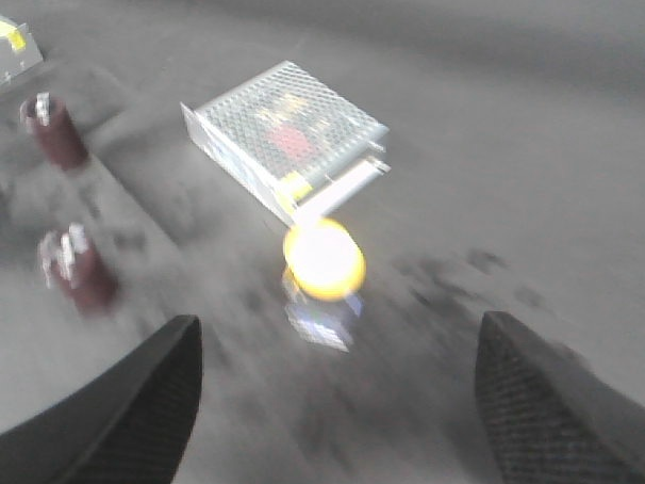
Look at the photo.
The gap from the gripper tips to the yellow-capped push-button @ (325, 262) is around 6 inches.
